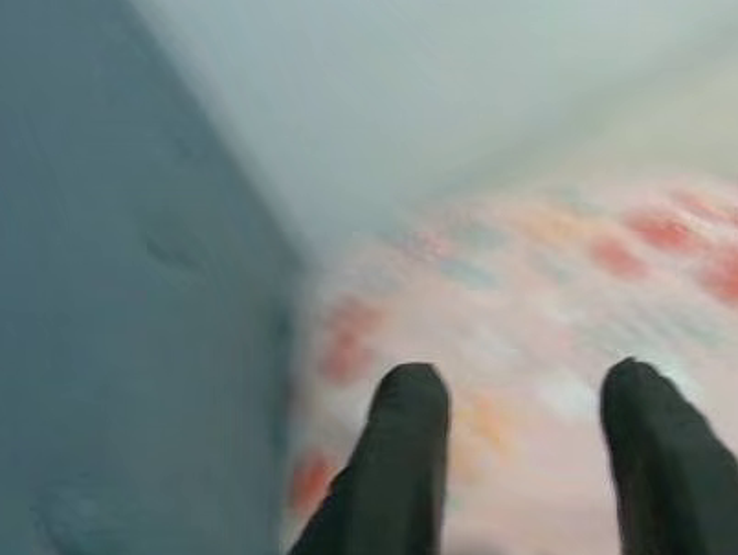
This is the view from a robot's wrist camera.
**what is distance of the point at <35, 337> to the camera
Give it in centimeters. Roughly is fine. Digits only.**
23

**Which lies at a shorter distance from the camera: the surface at <123, 340> or the surface at <514, 335>?**
surface at <123, 340>

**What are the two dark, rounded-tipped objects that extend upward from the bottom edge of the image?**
They are the fingers of the gripper.

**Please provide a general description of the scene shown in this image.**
The image is a blurred close view of a pale pink surface with red, orange and bluish-green patches, meeting a blue-grey surface on the left and a pale, plain surface behind. Two dark gripper fingers extend into the view from the bottom edge.

**distance camera the point at <735, 337>
Give it in centimeters. Roughly is fine. Digits only.**
27

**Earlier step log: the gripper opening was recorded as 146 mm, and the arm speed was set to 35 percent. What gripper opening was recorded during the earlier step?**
The recorded gripper opening was 146 mm.

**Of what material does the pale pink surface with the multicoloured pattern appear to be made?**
Apparently patterned fabric.

